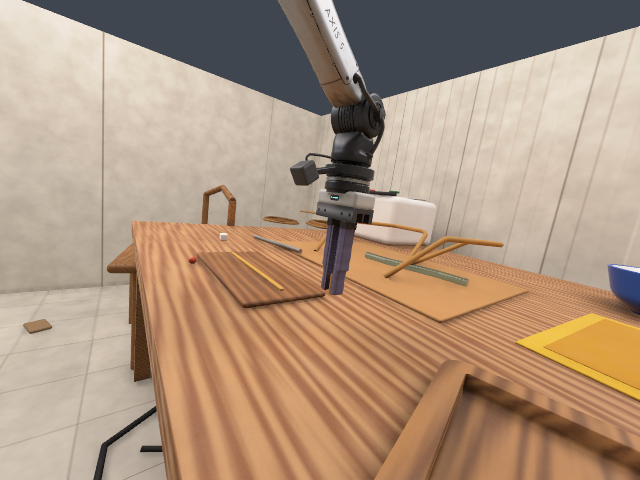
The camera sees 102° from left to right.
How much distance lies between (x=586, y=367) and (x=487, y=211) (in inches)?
55.13

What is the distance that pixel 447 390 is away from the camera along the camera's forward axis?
26.6 centimetres

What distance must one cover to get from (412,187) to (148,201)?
2141 mm

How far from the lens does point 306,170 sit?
0.985ft

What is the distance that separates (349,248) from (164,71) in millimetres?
2474

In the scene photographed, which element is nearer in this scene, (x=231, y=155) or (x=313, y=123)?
(x=231, y=155)

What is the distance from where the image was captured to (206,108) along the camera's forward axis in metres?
2.251

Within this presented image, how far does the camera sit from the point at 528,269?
1428mm

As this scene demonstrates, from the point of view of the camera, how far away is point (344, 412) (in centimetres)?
25.2

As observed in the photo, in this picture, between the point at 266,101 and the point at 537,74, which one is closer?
the point at 537,74

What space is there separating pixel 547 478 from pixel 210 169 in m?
2.604

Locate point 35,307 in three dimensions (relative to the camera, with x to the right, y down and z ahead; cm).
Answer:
(-181.3, 43.0, 164.8)

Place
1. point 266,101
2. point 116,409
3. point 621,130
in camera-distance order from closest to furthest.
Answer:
point 116,409 < point 621,130 < point 266,101

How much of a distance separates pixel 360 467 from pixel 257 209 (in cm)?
265.7

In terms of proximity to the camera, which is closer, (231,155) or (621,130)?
(621,130)

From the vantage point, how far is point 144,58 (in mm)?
1942

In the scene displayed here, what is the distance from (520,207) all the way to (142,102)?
2.695m

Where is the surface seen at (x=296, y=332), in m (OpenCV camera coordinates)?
(-0.035, 0.139, 0.387)

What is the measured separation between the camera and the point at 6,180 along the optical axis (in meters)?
1.665

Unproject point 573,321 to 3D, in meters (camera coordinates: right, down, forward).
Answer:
(0.583, 0.187, 0.595)

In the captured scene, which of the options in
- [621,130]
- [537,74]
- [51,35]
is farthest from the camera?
[51,35]

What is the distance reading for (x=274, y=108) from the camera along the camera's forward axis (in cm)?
260.7

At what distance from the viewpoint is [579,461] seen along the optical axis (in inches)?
9.01
